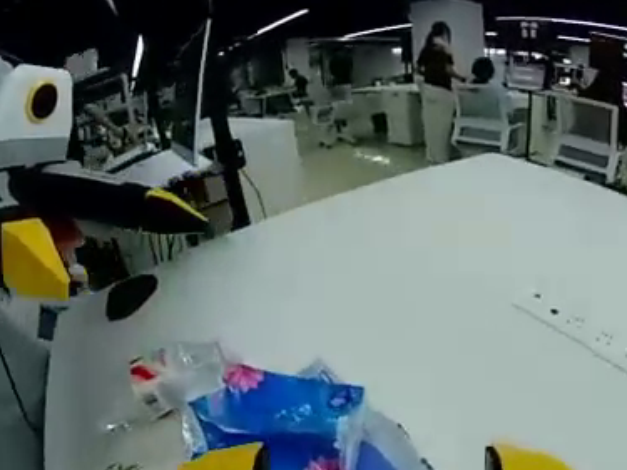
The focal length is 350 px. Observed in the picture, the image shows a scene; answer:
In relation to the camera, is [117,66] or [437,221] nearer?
[437,221]

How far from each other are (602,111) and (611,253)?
6.598ft

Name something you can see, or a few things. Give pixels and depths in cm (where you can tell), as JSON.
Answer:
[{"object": "blue packets", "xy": [301, 444], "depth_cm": 21.8}, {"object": "white table", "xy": [485, 285], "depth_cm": 40.4}, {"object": "white tabletop", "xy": [519, 251], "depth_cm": 46.2}, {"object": "clear wrapper", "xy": [159, 377]}, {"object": "white power strip", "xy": [619, 355], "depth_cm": 25.1}]

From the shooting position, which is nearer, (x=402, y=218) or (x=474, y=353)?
(x=474, y=353)

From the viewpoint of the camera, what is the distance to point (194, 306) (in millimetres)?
466

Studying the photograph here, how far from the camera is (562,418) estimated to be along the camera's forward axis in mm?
215

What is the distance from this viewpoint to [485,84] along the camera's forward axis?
2.49 m

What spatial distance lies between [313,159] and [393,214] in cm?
363.8

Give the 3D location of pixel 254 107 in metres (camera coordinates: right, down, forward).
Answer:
(-0.958, -2.009, 5.289)

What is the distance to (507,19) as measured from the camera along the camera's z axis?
2650mm

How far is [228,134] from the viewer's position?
704 millimetres

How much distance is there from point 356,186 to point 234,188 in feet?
7.83

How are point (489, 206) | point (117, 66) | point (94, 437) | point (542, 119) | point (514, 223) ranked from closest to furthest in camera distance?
point (94, 437)
point (514, 223)
point (489, 206)
point (542, 119)
point (117, 66)

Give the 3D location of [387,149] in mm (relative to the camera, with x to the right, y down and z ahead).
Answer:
(869, -1063, 4198)

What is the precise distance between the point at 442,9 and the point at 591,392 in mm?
6046

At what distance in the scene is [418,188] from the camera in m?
0.75

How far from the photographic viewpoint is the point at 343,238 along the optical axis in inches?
22.74

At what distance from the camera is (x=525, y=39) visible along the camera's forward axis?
257.3 centimetres
